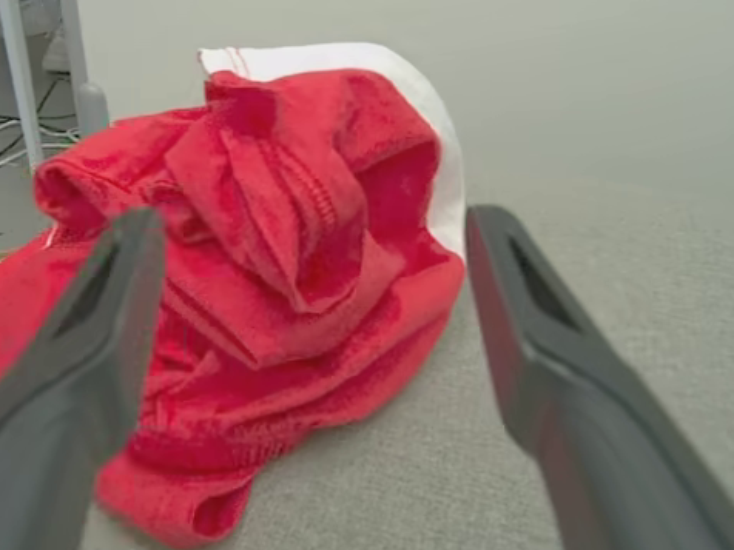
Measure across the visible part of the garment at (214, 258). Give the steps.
Actual span: about 16.2 cm
Opposite edges: (59, 155), (404, 383)
Span in pixels = sqrt((404 - 59)^2 + (383 - 155)^2) = 414 px
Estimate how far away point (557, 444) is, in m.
0.077
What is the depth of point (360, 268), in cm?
26.5
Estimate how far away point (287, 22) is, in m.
0.863
